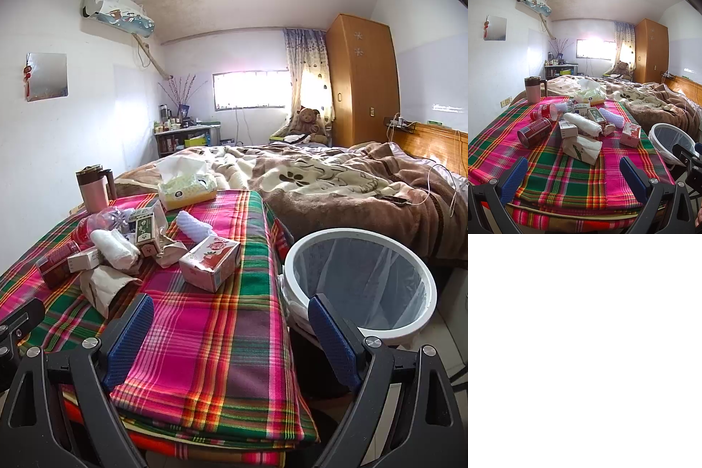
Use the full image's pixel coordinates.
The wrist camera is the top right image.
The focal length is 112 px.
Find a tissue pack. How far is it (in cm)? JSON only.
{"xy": [590, 95], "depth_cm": 49.3}
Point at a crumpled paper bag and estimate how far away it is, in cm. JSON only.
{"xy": [582, 148], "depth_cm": 23.0}
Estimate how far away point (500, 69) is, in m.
1.102
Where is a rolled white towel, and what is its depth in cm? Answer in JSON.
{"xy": [583, 123], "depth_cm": 26.0}
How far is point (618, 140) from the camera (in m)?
0.295
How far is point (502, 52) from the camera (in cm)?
101.1
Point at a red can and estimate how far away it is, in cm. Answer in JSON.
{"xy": [534, 132], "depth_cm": 25.8}
